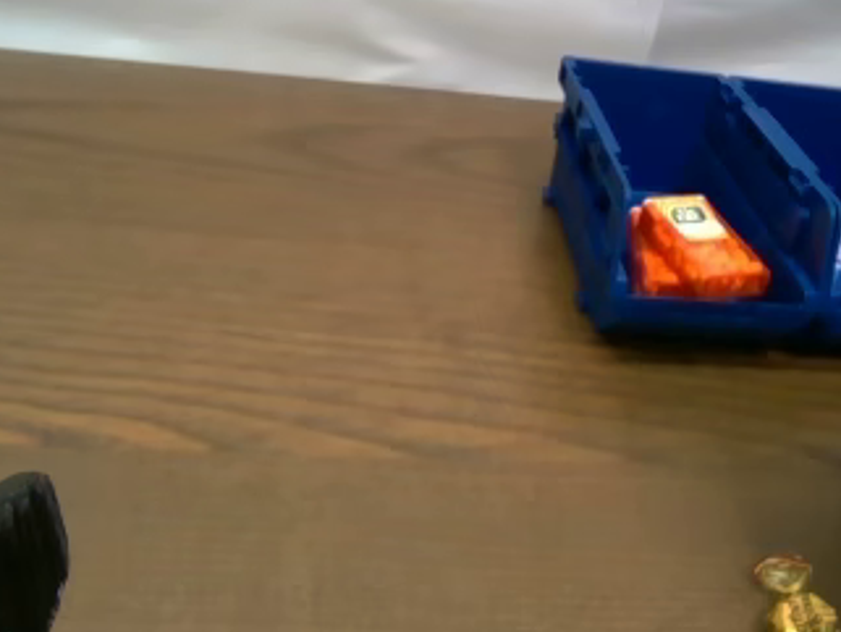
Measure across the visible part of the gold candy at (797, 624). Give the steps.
Physical span ≈ 2.4 cm
Edge pixels: (765, 631), (837, 617)
Span in the image = √((837 - 765)² + (631 - 617)²) = 73 px
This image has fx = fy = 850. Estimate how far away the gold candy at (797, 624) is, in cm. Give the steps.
Distance = focal length × physical span / span in the image = 850 × 2.4 / 73 = 27.9 cm
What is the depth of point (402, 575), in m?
0.284
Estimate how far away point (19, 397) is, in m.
0.327
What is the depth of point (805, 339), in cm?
40.1
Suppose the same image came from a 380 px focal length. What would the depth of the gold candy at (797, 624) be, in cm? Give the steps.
Distance = focal length × physical span / span in the image = 380 × 2.4 / 73 = 12.5 cm
